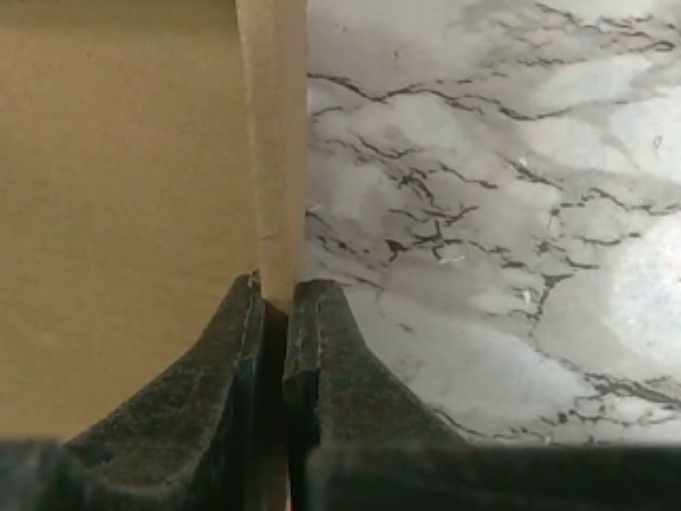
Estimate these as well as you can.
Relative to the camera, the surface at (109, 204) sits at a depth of 0.18 meters.
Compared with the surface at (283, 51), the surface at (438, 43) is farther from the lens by 0.10 meters.
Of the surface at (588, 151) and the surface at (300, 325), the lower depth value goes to the surface at (300, 325).
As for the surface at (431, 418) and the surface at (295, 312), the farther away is the surface at (295, 312).
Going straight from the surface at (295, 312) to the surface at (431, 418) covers 0.04 meters.
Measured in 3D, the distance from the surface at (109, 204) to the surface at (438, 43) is 0.10 meters.
